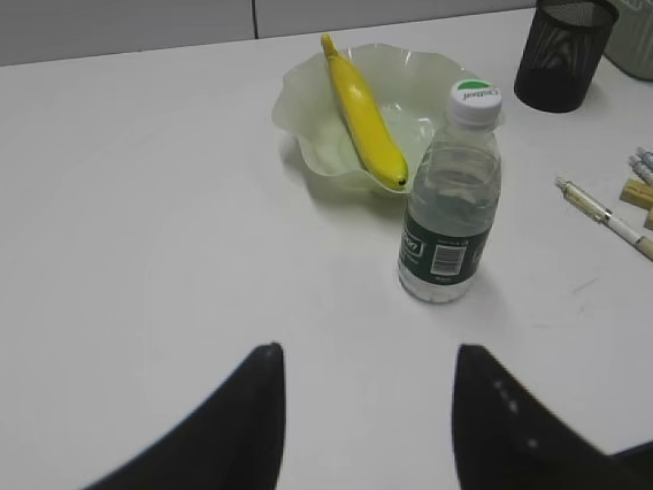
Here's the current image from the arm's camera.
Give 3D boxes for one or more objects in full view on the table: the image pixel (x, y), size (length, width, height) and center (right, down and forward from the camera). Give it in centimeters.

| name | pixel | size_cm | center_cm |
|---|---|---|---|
| clear plastic water bottle | [454, 196] | [5.0, 4.9, 16.4] | [8.2, -2.0, 37.5] |

